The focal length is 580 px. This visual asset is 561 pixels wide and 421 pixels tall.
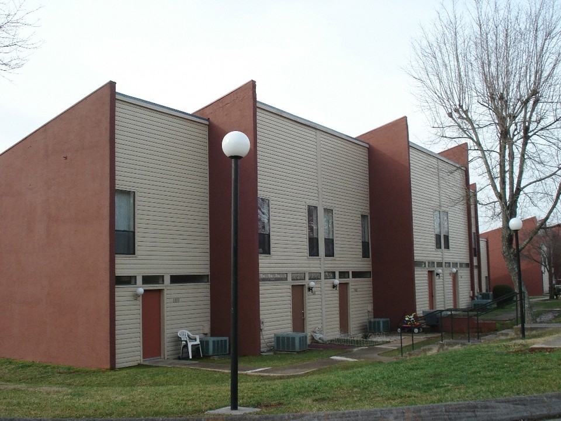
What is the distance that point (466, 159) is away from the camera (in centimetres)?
3188

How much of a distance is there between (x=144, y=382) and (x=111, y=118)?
727cm

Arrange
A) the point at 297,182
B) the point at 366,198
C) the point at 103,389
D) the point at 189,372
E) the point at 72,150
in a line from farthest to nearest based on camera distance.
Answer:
the point at 366,198
the point at 297,182
the point at 72,150
the point at 189,372
the point at 103,389

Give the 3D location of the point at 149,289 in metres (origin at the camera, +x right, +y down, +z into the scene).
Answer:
(-3.82, 2.32, 16.95)

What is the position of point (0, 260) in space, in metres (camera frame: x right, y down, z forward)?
(-9.41, 1.68, 19.45)

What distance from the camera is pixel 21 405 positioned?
825cm

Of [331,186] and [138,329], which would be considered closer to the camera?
[138,329]

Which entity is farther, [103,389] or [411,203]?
[411,203]

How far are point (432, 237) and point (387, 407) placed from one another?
69.8ft

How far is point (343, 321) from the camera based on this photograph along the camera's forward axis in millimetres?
22781

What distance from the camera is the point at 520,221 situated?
15812mm

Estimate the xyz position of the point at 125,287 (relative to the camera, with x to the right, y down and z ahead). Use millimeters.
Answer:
(-4290, 2133, 16078)

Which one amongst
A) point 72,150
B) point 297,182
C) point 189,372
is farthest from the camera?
point 297,182

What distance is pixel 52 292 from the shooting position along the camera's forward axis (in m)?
17.0

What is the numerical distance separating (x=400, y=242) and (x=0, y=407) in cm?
1844

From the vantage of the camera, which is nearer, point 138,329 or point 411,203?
point 138,329

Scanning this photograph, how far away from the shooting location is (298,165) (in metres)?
21.1

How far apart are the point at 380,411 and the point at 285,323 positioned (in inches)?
513

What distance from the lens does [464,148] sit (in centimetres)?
2823

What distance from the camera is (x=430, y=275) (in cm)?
2738

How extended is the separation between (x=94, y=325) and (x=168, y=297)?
249cm

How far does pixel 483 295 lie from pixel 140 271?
23.5 meters

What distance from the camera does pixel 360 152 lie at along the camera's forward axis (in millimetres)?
24688
